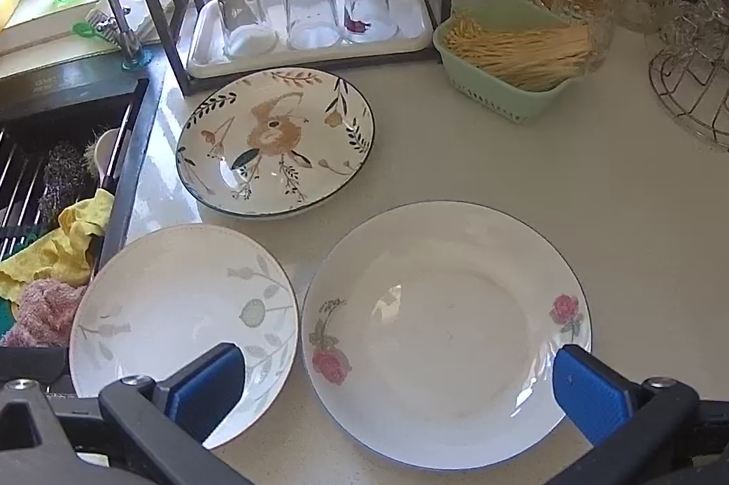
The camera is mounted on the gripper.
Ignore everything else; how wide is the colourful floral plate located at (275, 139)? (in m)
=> Somewhere near 0.188 m.
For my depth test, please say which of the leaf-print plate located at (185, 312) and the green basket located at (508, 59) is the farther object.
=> The green basket is more distant.
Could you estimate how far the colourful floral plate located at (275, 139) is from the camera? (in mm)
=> The camera is 489 mm from the colourful floral plate located at (275, 139).
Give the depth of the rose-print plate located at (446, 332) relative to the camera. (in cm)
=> About 38.6 cm.
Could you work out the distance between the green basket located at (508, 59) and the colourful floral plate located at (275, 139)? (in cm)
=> Around 23.6 cm.
